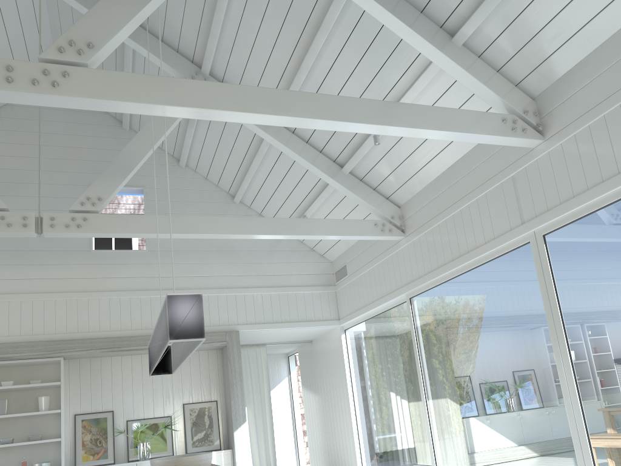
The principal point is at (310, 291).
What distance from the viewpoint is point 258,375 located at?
9.15m

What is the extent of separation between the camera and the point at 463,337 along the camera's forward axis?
18.2 feet

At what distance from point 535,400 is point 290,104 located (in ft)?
10.5

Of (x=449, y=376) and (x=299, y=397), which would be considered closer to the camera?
(x=449, y=376)

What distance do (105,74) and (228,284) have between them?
193 inches

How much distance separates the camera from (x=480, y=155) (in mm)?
5167

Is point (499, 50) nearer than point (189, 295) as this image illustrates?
No

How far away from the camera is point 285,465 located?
35.1ft

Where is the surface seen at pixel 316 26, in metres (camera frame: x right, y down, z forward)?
(0.06, -2.44, 4.92)

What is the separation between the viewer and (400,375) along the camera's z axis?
6.86 m

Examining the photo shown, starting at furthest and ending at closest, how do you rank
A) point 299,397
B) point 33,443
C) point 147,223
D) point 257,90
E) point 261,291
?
point 299,397 → point 261,291 → point 33,443 → point 147,223 → point 257,90

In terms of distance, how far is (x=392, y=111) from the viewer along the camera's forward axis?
3.94 m

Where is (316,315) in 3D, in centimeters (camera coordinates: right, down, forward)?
(10, 38, 837)

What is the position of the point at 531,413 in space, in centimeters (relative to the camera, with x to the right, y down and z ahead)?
(193, 106, 467)

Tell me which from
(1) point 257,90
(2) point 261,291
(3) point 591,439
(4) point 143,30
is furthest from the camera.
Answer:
(2) point 261,291

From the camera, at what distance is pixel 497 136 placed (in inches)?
167

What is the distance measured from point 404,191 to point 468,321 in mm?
1786

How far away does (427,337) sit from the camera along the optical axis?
6.18 meters

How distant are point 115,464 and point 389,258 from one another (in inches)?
176

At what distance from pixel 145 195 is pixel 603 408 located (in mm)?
6496

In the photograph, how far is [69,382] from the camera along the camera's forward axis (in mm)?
7277

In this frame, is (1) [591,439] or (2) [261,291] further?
(2) [261,291]

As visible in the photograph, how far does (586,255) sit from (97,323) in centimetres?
596
